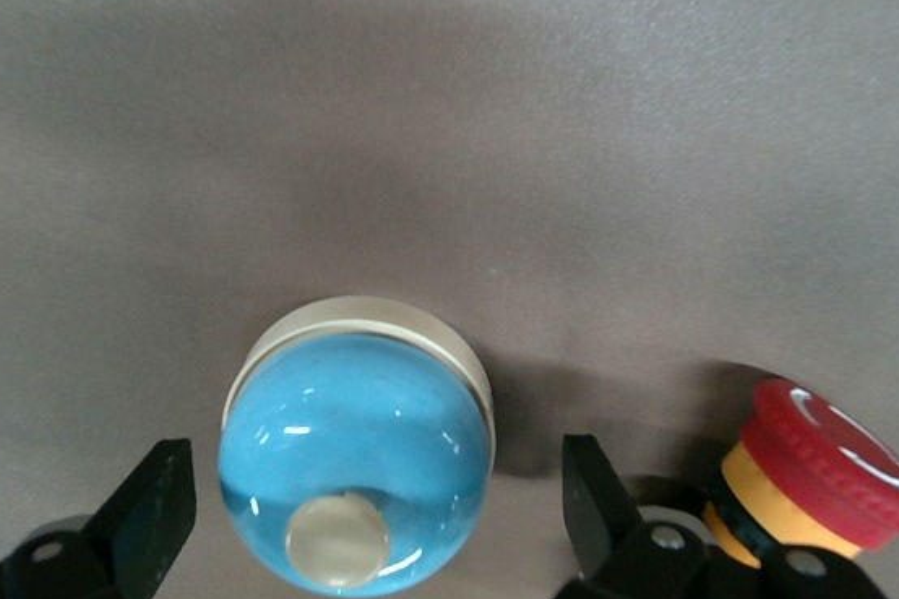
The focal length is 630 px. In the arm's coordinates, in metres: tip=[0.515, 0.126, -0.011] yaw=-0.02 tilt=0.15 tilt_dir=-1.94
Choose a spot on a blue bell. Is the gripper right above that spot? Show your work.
Blue bell: at (356, 453)
Where the gripper would land: (377, 448)
Error right in the picture ≈ 0.000 m
Error up in the picture ≈ 0.027 m
Picture right, in the arm's axes = (cos(yaw), sin(yaw)) = (cos(-0.02), sin(-0.02)) = (1.000, -0.020)
Picture up, in the arm's axes = (-sin(yaw), cos(yaw)) = (0.020, 1.000)
Move = error right * picture right + error up * picture up = 0.000 * (1.000, -0.020) + 0.027 * (0.020, 1.000) = (0.001, 0.027) m
Target = tip + move = (0.515, 0.126) + (0.001, 0.027) = (0.516, 0.153) m
Length of the move = sqrt(0.001^2 + 0.027^2) = 0.027 m
Lined up (within 0.02 m)? 0.027 >= 0.02, so no
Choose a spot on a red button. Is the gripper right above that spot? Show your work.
Red button: at (828, 469)
Where the gripper would land: (377, 448)
Error right in the picture ≈ 0.093 m
Error up in the picture ≈ 0.021 m, after correcting for the viewing angle (in raw pixels, the point is below the landing spot)
Picture right, in the arm's axes = (cos(yaw), sin(yaw)) = (cos(-0.02), sin(-0.02)) = (1.000, -0.020)
Picture up, in the arm's axes = (-sin(yaw), cos(yaw)) = (0.020, 1.000)
Move = error right * picture right + error up * picture up = 0.093 * (1.000, -0.020) + 0.021 * (0.020, 1.000) = (0.093, 0.019) m
Target = tip + move = (0.515, 0.126) + (0.093, 0.019) = (0.608, 0.145) m
Length of the move = sqrt(0.093^2 + 0.019^2) = 0.095 m
Lined up (within 0.02 m)? 0.095 >= 0.02, so no
